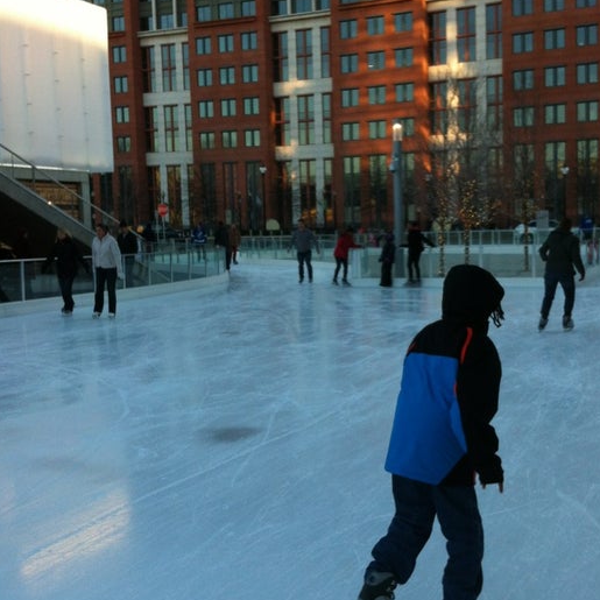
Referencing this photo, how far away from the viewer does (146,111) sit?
78.3 meters

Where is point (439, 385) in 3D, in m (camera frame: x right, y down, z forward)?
(0.46, 0.28, 2.81)

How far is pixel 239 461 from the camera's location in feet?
18.2

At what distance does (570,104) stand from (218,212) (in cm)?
3061

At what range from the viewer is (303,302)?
1713cm

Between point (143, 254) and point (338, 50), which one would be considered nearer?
point (143, 254)

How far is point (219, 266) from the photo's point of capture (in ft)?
73.7

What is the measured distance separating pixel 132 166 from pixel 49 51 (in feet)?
179

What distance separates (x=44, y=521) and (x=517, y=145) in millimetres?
46728

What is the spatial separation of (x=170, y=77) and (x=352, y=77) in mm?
18075

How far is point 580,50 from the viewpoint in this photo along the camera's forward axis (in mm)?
62558

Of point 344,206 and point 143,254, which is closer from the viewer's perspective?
point 143,254

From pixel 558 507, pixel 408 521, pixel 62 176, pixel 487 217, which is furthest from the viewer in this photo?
pixel 487 217

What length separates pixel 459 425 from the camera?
9.05 feet

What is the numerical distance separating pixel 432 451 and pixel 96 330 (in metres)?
10.9

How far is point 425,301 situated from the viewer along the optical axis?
16.8 meters

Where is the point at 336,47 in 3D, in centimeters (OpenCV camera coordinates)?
(300, -2102, 6964)

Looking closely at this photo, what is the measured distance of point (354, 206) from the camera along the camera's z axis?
7161cm

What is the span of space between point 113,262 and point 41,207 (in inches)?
209

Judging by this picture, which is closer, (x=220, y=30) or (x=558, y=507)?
(x=558, y=507)

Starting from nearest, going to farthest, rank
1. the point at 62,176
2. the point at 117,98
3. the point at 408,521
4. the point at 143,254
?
1. the point at 408,521
2. the point at 143,254
3. the point at 62,176
4. the point at 117,98

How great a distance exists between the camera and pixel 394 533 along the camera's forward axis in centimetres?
300

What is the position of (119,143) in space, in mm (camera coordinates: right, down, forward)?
(-16927, -14636, 78502)
